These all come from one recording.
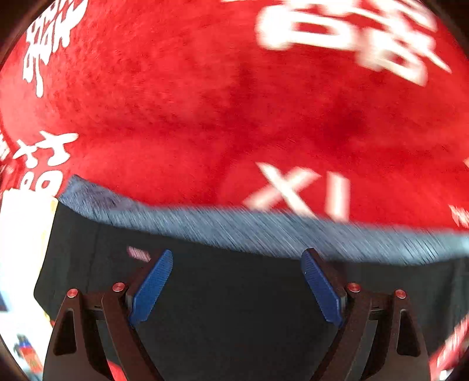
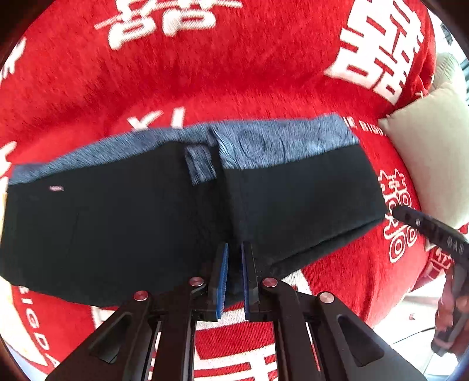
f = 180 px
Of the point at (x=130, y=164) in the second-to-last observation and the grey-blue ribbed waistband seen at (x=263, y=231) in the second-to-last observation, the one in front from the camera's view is the grey-blue ribbed waistband seen at (x=263, y=231) in the second-to-last observation.
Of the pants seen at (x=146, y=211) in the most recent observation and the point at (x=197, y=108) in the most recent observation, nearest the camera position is the pants seen at (x=146, y=211) in the most recent observation.
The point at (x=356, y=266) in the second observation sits 19.6 centimeters from the camera.
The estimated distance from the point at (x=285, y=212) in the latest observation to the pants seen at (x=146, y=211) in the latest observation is 13.1 centimeters.
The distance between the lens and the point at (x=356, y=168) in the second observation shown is 18.7 centimeters.
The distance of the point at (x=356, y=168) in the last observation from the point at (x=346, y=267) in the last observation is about 12.7 centimeters.
